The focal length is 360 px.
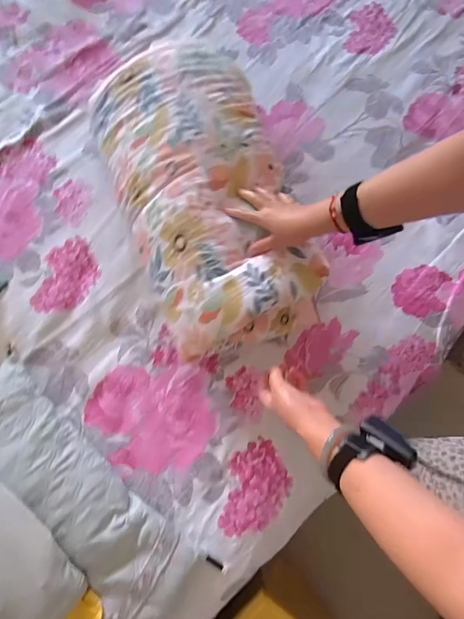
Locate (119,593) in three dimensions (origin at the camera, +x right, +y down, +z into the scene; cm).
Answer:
(-17.2, 43.5, 54.5)

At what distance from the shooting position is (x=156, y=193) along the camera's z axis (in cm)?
61.4

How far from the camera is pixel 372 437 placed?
17.41 inches

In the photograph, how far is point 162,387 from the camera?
697 millimetres

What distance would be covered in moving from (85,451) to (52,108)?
0.77 m

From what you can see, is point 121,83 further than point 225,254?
Yes

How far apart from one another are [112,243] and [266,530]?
613 millimetres

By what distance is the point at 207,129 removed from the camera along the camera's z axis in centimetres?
62.6

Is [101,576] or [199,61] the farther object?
[199,61]

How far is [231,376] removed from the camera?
0.70 metres

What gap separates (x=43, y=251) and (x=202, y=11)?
2.455 feet

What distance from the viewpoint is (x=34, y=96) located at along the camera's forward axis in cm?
85.6

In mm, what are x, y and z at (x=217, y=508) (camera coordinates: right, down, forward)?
(-26, 353, 631)

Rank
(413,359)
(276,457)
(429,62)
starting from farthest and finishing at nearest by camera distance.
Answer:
(429,62), (413,359), (276,457)

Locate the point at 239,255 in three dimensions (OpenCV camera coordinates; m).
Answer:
(0.013, -0.092, 0.599)

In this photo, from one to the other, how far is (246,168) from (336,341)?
1.241 ft

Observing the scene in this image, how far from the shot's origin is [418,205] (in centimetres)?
42.2

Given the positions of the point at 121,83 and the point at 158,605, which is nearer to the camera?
the point at 158,605

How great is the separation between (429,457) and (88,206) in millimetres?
821

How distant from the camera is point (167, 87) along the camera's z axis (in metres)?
0.64

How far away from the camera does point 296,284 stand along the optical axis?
588 millimetres

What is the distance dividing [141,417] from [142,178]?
44.2 centimetres

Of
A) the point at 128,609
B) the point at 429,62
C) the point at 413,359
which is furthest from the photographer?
the point at 429,62
